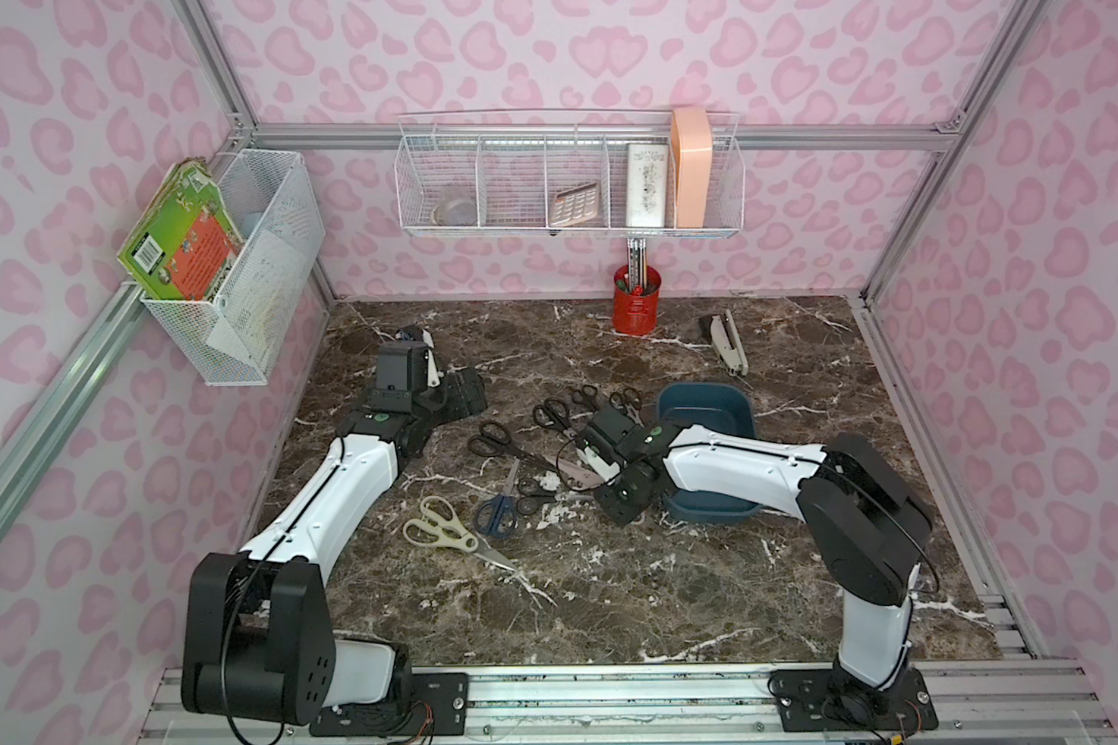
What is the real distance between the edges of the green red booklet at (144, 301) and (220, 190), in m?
0.187
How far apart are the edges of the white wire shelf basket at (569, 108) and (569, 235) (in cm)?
23.4
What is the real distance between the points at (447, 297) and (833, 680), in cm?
96.7
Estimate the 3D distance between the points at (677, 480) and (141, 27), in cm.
89.8
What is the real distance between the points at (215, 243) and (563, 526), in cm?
65.9
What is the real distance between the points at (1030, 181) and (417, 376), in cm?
93.6
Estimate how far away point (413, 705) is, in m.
0.736
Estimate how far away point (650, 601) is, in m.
0.837
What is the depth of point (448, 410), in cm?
79.3
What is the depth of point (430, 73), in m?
0.915
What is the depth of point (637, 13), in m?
0.849
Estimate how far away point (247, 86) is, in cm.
91.9
